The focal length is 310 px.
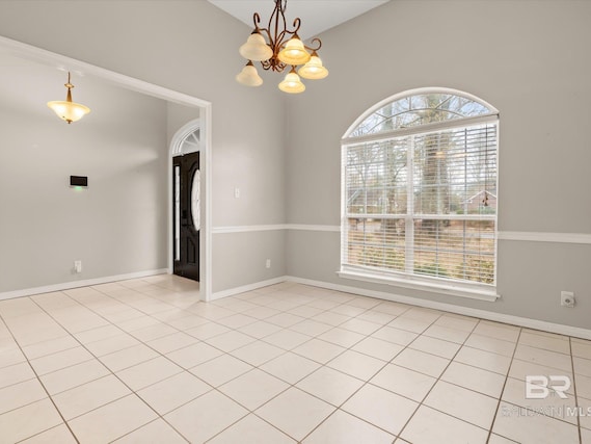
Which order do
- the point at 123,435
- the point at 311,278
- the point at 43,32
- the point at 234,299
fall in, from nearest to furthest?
the point at 123,435, the point at 43,32, the point at 234,299, the point at 311,278

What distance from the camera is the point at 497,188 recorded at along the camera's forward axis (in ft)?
10.2

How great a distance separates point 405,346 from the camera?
8.54ft

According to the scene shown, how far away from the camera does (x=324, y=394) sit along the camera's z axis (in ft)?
6.33

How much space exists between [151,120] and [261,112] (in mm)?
2303

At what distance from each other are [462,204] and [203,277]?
317 cm

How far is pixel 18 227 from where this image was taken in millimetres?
4160

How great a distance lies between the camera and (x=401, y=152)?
3.82m

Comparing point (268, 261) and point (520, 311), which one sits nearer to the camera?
point (520, 311)

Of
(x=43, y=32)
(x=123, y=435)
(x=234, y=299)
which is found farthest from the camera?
(x=234, y=299)

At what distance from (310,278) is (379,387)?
2778 mm

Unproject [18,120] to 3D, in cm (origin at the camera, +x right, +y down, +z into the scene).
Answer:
(-369, -136, 414)

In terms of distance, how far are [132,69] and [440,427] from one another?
391 centimetres

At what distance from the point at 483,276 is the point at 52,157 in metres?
5.77

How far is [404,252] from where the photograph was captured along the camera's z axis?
12.6 feet

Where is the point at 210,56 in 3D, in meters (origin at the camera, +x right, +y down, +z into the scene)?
(-1.07, -2.08, 3.91)

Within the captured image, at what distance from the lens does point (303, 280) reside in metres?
4.84

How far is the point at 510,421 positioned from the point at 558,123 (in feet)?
8.36

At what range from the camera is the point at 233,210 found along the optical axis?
167 inches

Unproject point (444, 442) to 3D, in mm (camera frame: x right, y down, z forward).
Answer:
(730, 1081, 1518)

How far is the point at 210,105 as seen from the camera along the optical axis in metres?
3.90

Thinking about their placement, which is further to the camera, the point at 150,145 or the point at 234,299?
the point at 150,145

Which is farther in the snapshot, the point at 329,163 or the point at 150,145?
the point at 150,145
